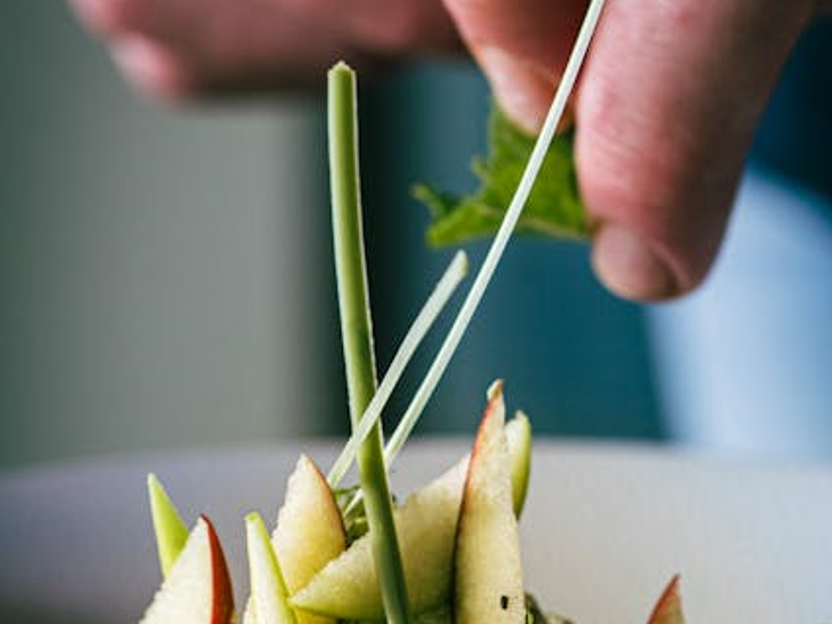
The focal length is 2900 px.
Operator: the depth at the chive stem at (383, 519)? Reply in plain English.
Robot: The estimated depth of the chive stem at (383, 519) from the camera is 28.5cm.
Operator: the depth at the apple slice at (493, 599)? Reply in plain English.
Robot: The estimated depth of the apple slice at (493, 599) from the camera is 30.8cm.
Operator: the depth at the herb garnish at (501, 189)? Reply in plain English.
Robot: The estimated depth of the herb garnish at (501, 189) from the camera is 34.3cm.
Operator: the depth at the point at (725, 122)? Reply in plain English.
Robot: The estimated depth of the point at (725, 122) from the camera is 33.2cm.
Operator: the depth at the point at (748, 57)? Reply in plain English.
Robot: The estimated depth of the point at (748, 57) from the camera is 32.5cm.
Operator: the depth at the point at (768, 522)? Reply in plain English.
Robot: The estimated depth of the point at (768, 522) from the camera is 41.5cm.
